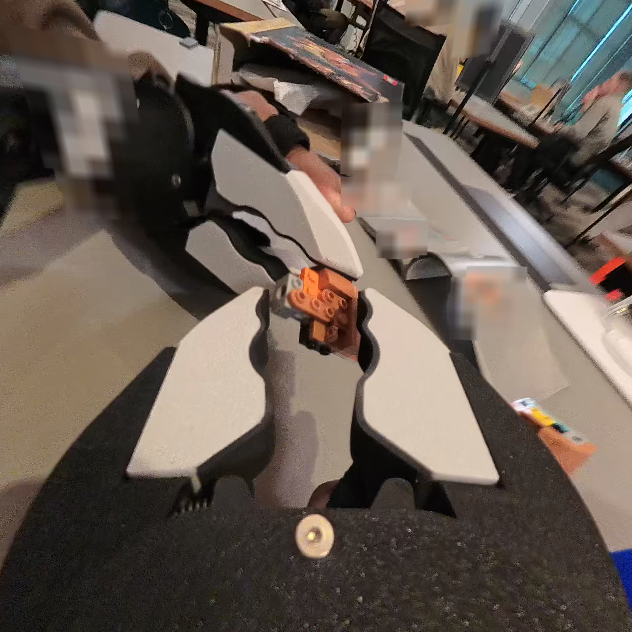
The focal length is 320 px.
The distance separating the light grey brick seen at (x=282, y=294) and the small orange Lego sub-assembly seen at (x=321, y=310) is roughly 18 mm.
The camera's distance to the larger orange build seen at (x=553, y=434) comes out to 210 mm.
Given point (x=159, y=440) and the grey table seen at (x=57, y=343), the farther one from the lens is the grey table seen at (x=57, y=343).
